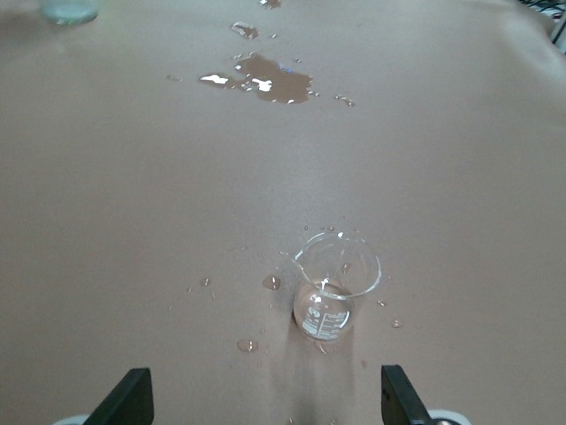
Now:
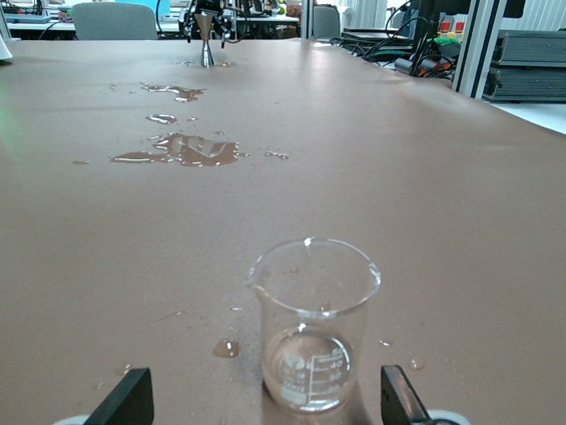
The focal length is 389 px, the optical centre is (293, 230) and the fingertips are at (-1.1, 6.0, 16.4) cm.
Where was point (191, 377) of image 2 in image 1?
[247, 297]
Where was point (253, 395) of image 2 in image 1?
[284, 319]
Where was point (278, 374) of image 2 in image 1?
[302, 313]
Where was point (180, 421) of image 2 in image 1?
[237, 324]
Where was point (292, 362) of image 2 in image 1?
[312, 312]
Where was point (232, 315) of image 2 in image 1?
[280, 257]
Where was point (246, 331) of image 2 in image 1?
[288, 272]
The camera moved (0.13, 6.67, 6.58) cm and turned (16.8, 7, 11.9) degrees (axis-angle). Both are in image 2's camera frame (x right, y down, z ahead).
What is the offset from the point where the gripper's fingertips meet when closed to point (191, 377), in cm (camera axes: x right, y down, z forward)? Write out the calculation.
Same point in image 1: (247, 297)
Lens distortion: small
With the camera's turn undone = (247, 297) rotated by (-16.8, -7, -11.9) degrees = (220, 442)
Parallax in y = 442 - 377 = 65 px
Pixels from centre = 442 - 230 = 212 px
Depth = (focal length * move down - pixels from centre * move ahead) / parallax = (389 * 6.67 - 212 * 6.58) / 65 = (2594.63 - 1394.96) / 65 = 1199.67 / 65 = 18.5 cm
Right of the camera = (x - centre x) * depth / focal length = (191 - 293) * 18.5 / 389 = -4.9 cm
Down from the camera = (y - centre y) * depth / focal length = (377 - 230) * 18.5 / 389 = 7.0 cm
From the fingertips = (right, down, depth) - fingertips = (-4.9, 7.0, 18.5) - (-1.1, 6.0, 16.4) = (-3.8, 1.0, 2.1) cm
Between the fingers? no
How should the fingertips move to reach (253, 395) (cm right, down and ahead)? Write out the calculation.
Same point in image 1: (284, 319)
Lens distortion: small
With the camera's turn undone = (284, 319) rotated by (-16.8, -7, -11.9) degrees = (266, 458)
Parallax in y = 458 - 395 = 63 px
Pixels from centre = 458 - 230 = 228 px
Depth = (focal length * move down - pixels from centre * move ahead) / parallax = (389 * 6.67 - 228 * 6.58) / 63 = (2594.63 - 1500.24) / 63 = 1094.39 / 63 = 17.4 cm
Right of the camera = (x - centre x) * depth / focal length = (253 - 293) * 17.4 / 389 = -1.8 cm
Down from the camera = (y - centre y) * depth / focal length = (395 - 230) * 17.4 / 389 = 7.4 cm
From the fingertips = (right, down, depth) - fingertips = (-1.8, 7.4, 17.4) - (-1.1, 6.0, 16.4) = (-0.7, 1.4, 1.0) cm
Between the fingers? maybe
